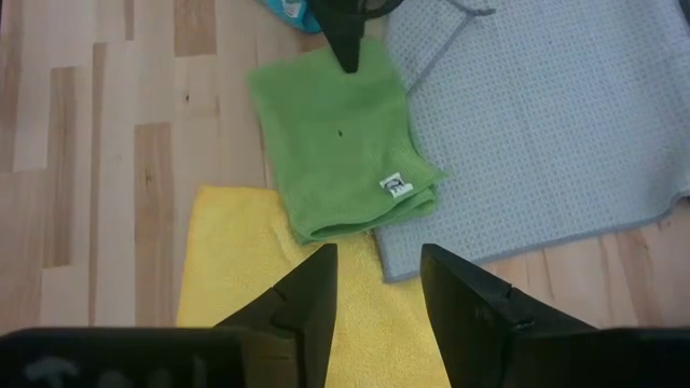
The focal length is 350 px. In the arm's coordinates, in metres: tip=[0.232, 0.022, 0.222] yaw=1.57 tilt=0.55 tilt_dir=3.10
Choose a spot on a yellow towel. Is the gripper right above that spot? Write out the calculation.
Yellow towel: pixel (243, 249)
Spot straight below the gripper: (351, 260)
Offset right in the image ~ -0.104 m
Offset up in the image ~ 0.010 m
Image right, in the arm's axes = (cos(yaw), sin(yaw)) = (cos(1.57), sin(1.57)) = (0.001, 1.000)
Image up, in the arm's axes = (-sin(yaw), cos(yaw)) = (-1.000, 0.001)
Move = offset right * image right + offset up * image up = -0.104 * (0.001, 1.000) + 0.010 * (-1.000, 0.001) = (-0.010, -0.104) m
Target = tip + move = (0.232, 0.022) + (-0.010, -0.104) = (0.222, -0.082) m
Length of the move = sqrt((-0.010)**2 + (-0.104)**2) = 0.104 m
Lined up (within 0.02 m)? 0.104 >= 0.02, so no
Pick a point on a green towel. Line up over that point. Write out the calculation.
Green towel: pixel (356, 178)
Spot straight below the gripper: (351, 260)
Offset right in the image ~ 0.004 m
Offset up in the image ~ 0.075 m
Image right, in the arm's axes = (cos(yaw), sin(yaw)) = (cos(1.57), sin(1.57)) = (0.001, 1.000)
Image up, in the arm's axes = (-sin(yaw), cos(yaw)) = (-1.000, 0.001)
Move = offset right * image right + offset up * image up = 0.004 * (0.001, 1.000) + 0.075 * (-1.000, 0.001) = (-0.075, 0.004) m
Target = tip + move = (0.232, 0.022) + (-0.075, 0.004) = (0.157, 0.026) m
Length of the move = sqrt((-0.075)**2 + 0.004**2) = 0.075 m
Lined up already (within 0.02 m)? 0.075 >= 0.02, so no
